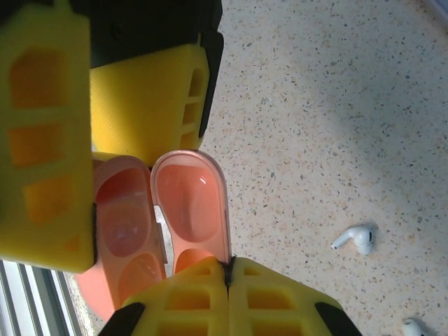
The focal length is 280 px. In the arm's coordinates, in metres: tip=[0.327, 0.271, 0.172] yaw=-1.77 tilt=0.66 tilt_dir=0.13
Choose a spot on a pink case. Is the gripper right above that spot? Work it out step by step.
Pink case: pixel (122, 224)
Spot straight below the gripper: (272, 235)
Error right in the image ≈ -0.031 m
Error up in the image ≈ 0.016 m
Image right, in the arm's axes = (cos(yaw), sin(yaw)) = (cos(-1.77), sin(-1.77)) = (-0.198, -0.980)
Image up, in the arm's axes = (-sin(yaw), cos(yaw)) = (0.980, -0.198)
Move = error right × image right + error up × image up = -0.031 × (-0.198, -0.980) + 0.016 × (0.980, -0.198) = (0.022, 0.027) m
New position = tip + move = (0.327, 0.271) + (0.022, 0.027) = (0.349, 0.298) m
Distance to move = √(0.022² + 0.027²) = 0.035 m
Lined up (within 0.02 m)? 0.035 ≥ 0.02, so no
